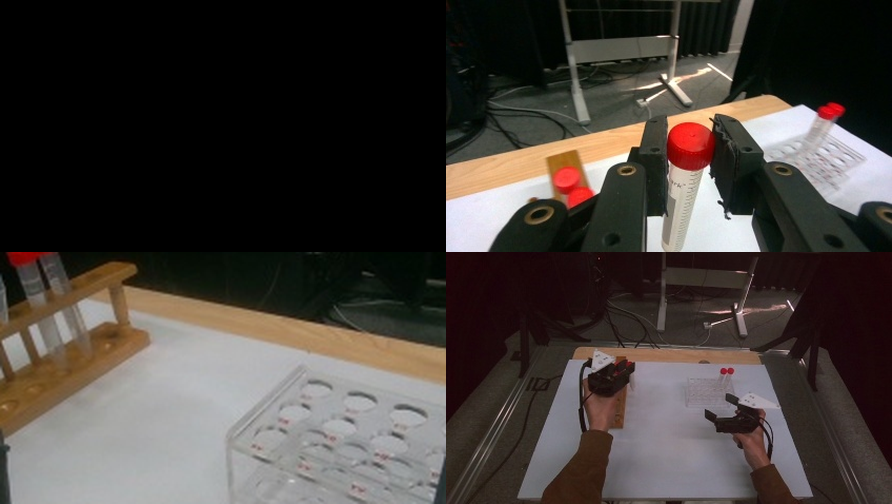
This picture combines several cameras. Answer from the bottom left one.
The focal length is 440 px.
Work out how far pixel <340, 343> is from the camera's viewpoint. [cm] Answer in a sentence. Seen from the camera, pixel <340, 343> lies at a depth of 47.7cm.
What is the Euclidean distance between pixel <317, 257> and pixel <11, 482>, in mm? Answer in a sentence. The estimated distance from pixel <11, 482> to pixel <317, 257> is 1649mm.
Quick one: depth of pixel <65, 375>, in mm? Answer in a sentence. Pixel <65, 375> is at a depth of 396mm.
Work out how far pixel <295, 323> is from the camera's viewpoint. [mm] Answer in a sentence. Relative to the camera, pixel <295, 323> sits at a depth of 527mm.
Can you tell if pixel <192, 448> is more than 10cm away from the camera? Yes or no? Yes
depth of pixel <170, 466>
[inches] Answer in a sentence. In this image, the depth of pixel <170, 466> is roughly 11.9in.
